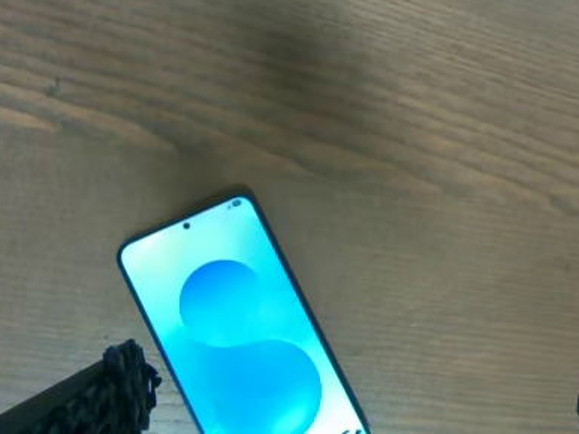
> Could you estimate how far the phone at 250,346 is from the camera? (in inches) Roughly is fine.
10
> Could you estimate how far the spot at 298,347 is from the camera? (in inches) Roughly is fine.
10
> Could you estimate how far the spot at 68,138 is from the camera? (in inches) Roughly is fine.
11
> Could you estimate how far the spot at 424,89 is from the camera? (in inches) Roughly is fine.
12
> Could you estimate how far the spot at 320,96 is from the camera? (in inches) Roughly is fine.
12
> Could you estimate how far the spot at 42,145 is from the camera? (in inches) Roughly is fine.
11
